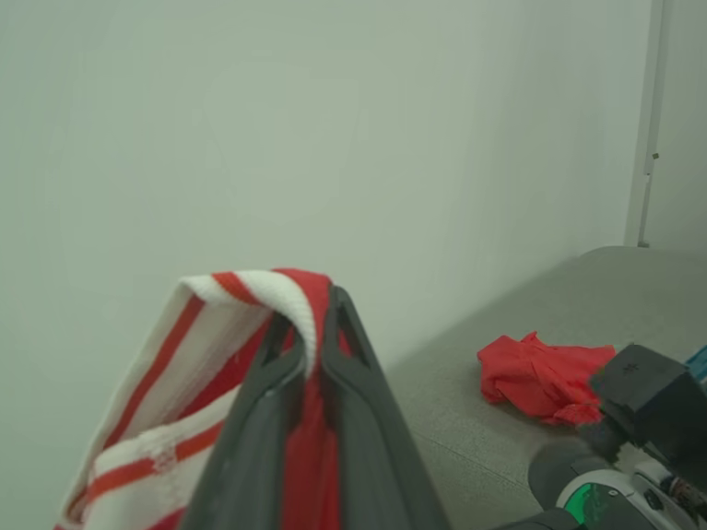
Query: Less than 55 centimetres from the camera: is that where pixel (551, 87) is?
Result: no
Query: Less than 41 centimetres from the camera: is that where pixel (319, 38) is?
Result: no
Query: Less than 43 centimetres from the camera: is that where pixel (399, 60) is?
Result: no
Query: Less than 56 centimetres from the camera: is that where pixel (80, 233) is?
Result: yes
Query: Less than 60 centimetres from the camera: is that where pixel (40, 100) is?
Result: yes
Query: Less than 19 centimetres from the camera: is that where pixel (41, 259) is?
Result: no
